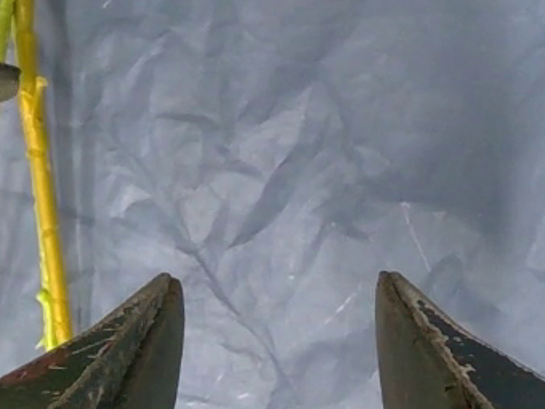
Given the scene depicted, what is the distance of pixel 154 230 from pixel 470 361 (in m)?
0.159

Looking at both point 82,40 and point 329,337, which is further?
point 82,40

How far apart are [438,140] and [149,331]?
110mm

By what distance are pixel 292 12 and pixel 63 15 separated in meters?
0.085

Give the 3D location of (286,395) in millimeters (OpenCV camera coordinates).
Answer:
(5, 61, 224)

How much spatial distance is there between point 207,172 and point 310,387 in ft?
0.248

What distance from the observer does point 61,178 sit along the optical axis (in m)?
0.250

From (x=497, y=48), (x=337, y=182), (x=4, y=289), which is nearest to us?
(x=497, y=48)

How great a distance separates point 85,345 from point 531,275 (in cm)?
12.6

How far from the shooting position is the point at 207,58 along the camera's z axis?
0.220 m

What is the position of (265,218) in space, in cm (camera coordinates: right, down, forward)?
(-0.2, 0.4, 21.9)

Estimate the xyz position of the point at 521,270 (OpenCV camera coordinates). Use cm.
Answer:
(6.7, 1.8, 18.4)

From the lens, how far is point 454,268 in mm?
192

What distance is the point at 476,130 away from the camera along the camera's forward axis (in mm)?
186

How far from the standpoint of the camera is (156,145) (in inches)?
9.16

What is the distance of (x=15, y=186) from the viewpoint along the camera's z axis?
0.258 m

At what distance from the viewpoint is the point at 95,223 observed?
9.75 inches

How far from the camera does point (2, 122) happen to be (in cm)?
25.6

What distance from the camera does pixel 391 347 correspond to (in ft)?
0.415

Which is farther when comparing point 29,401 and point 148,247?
point 148,247

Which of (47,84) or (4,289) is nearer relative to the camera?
(47,84)

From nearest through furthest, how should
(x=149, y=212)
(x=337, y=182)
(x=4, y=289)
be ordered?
(x=337, y=182), (x=149, y=212), (x=4, y=289)

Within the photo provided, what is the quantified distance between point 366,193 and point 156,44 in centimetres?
8.5
